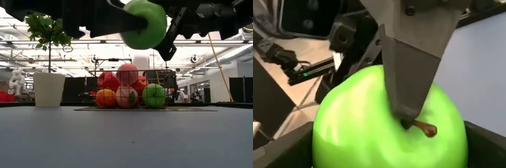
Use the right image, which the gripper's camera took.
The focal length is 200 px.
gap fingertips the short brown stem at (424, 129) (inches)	1.2
